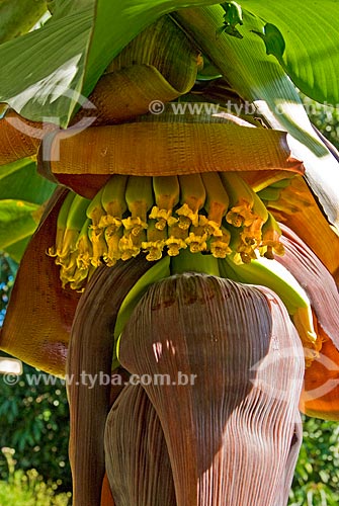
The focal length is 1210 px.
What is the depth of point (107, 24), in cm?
88.4
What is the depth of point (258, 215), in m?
1.022
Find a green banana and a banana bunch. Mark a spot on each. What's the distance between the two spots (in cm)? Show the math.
Green banana: at (215, 201), depth ~ 100.8 cm
Banana bunch: at (162, 223), depth ~ 101.1 cm
Offset across the image ~ 4.7 cm
Depth offset = 101.1 - 100.8 = 0.3 cm
Total distance = sqrt(offset across the image**2 + depth offset**2) = sqrt(4.7**2 + 0.3**2) = 4.7 cm
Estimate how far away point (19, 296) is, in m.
1.168
